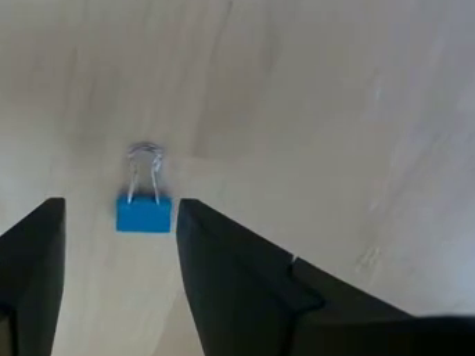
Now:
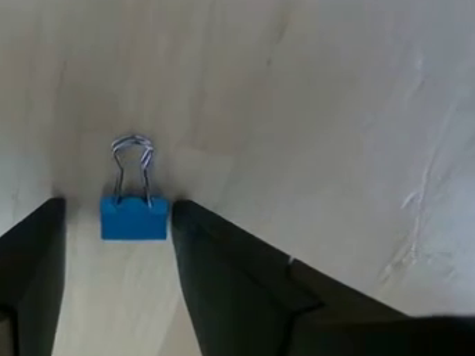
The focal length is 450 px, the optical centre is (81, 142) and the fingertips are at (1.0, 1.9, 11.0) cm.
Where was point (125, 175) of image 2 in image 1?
[138, 176]
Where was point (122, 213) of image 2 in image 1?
[134, 209]
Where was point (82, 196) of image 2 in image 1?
[100, 194]
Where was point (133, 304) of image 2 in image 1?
[140, 292]
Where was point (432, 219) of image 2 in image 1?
[392, 227]
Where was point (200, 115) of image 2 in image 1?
[202, 125]
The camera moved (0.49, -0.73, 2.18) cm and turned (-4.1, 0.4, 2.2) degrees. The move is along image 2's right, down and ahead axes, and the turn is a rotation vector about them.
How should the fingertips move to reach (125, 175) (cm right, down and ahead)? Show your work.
Same point in image 1: (138, 176)
Lens distortion: small
Corrected for the turn = (138, 176) rotated by (4.1, -0.4, -2.2) degrees = (135, 142)
Shift in y = 142 - 175 = -33 px
Pixels from centre = 142 - 142 = 0 px
Depth = (focal length × move down - pixels from centre × move ahead) / shift = (450 × (-0.73) - 0 × 2.18) / (-33) = (-328.5 - 0) / (-33) = -328.5 / (-33) = 10.0 cm
Right of the camera = (x - centre x) × depth / focal length = (125 - 81) × 10.0 / 450 = 1.0 cm
Down from the camera = (y - centre y) × depth / focal length = (175 - 142) × 10.0 / 450 = 0.7 cm
Offset = (right, down, depth) - fingertips = (1.0, 0.7, 10.0) - (1.0, 1.9, 11.0) = (0.0, -1.2, -1.0) cm
Between the fingers? maybe
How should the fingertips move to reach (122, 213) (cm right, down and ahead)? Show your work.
Same point in image 1: (134, 209)
Lens distortion: small
Corrected for the turn = (134, 209) rotated by (4.1, -0.4, -2.2) degrees = (132, 174)
Shift in y = 174 - 213 = -39 px
Pixels from centre = 174 - 142 = 32 px
Depth = (focal length × move down - pixels from centre × move ahead) / shift = (450 × (-0.73) - 32 × 2.18) / (-39) = (-328.5 - 69.76) / (-39) = -398.26 / (-39) = 10.2 cm
Right of the camera = (x - centre x) × depth / focal length = (122 - 81) × 10.2 / 450 = 0.9 cm
Down from the camera = (y - centre y) × depth / focal length = (213 - 142) × 10.2 / 450 = 1.6 cm
Offset = (right, down, depth) - fingertips = (0.9, 1.6, 10.2) - (1.0, 1.9, 11.0) = (-0.1, -0.3, -0.8) cm
Between the fingers? yes
